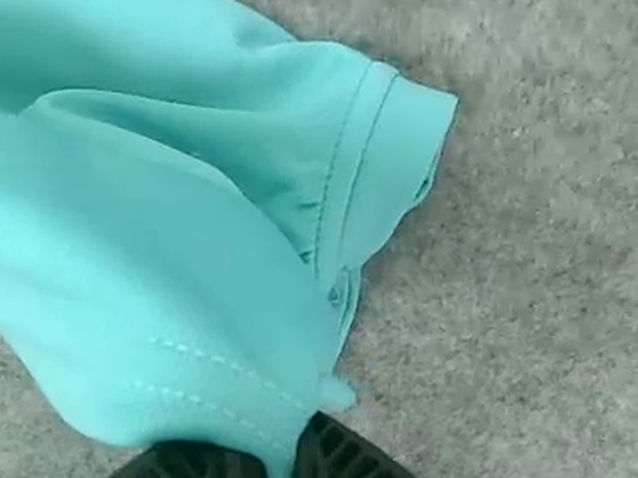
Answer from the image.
Out of the surface at (x=189, y=393) and the surface at (x=517, y=155), the one further from the camera is the surface at (x=517, y=155).
The surface at (x=556, y=422) sits 29 centimetres from the camera.
The depth of the surface at (x=607, y=47) is 27 centimetres.
